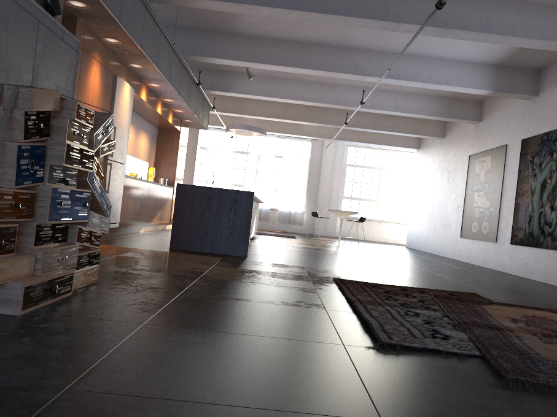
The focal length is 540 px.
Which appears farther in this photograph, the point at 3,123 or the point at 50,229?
the point at 50,229

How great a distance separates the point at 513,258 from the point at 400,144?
354 inches

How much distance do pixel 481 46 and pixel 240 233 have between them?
5.39m

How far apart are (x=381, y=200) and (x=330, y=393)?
2026cm

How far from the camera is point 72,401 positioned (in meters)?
1.78

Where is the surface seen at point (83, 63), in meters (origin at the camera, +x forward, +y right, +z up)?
(6.79, -2.41, 1.79)

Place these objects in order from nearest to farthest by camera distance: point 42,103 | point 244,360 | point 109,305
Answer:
point 244,360, point 42,103, point 109,305

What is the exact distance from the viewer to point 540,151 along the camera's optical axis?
32.7 ft

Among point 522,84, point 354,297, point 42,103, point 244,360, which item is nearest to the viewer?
point 244,360

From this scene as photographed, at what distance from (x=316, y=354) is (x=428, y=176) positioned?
15465mm

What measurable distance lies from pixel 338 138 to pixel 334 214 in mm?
3828

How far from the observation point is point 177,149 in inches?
531

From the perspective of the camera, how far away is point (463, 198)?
1389 centimetres

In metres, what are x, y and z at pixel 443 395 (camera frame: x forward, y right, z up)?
(2.25, 0.69, -0.78)

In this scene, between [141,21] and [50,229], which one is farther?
[141,21]

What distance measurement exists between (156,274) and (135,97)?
17.8ft

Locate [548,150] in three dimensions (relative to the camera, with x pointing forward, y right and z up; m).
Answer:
(9.67, 4.85, 1.04)

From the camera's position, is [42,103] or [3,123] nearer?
[3,123]

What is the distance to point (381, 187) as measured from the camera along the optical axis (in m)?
22.0

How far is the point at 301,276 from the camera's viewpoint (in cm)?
613

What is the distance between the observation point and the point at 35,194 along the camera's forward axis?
3.22 m

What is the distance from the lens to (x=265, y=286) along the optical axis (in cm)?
500

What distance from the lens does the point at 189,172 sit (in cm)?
1885
